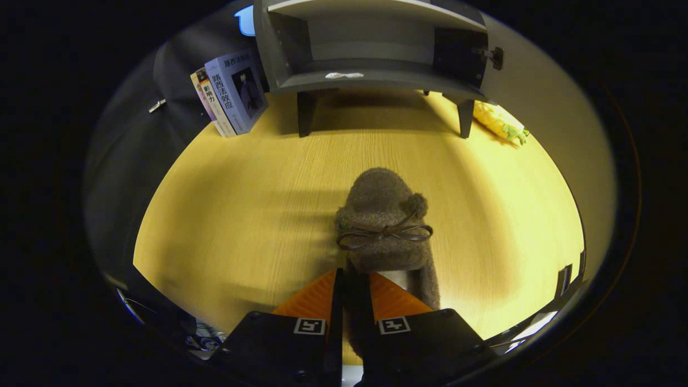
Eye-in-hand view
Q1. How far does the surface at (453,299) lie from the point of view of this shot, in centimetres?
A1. about 14.3 cm

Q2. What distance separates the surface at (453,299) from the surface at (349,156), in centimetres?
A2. about 27.5 cm

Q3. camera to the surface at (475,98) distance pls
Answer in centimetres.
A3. about 19.8 cm

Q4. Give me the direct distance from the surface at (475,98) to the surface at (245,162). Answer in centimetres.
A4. about 42.6 cm

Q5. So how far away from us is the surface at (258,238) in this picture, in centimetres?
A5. about 21.2 cm

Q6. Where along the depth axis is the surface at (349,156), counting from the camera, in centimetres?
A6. about 28.9 cm

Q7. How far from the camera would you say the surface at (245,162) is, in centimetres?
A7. about 30.8 cm

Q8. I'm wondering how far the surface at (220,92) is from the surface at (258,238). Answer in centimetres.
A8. about 35.6 cm

